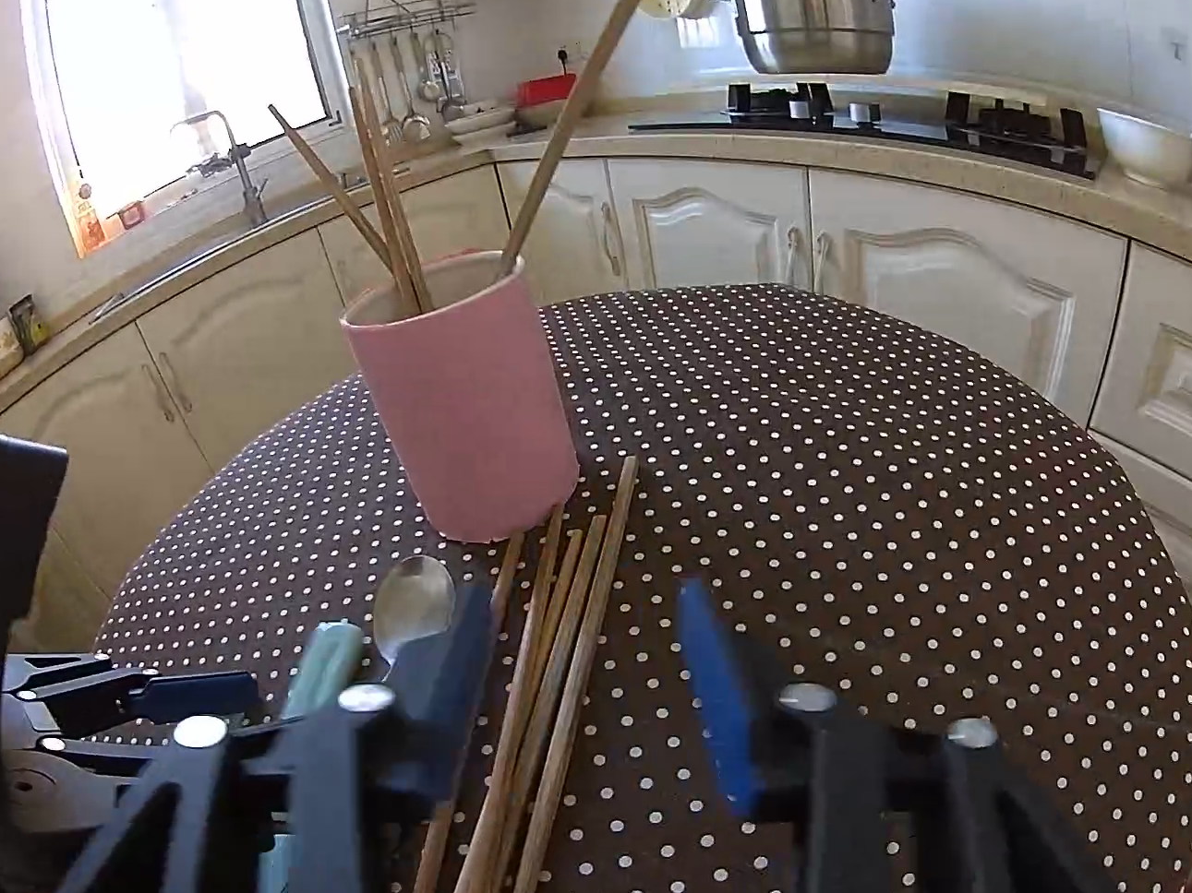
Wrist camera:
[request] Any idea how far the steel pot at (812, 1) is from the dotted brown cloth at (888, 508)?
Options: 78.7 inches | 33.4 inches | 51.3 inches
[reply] 33.4 inches
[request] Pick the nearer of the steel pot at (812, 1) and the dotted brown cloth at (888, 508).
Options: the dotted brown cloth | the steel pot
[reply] the dotted brown cloth
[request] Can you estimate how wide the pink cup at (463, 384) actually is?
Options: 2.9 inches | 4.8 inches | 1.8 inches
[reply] 2.9 inches
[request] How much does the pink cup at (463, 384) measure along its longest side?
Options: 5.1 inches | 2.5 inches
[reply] 5.1 inches
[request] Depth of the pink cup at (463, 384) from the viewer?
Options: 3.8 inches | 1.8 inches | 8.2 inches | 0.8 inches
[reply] 8.2 inches
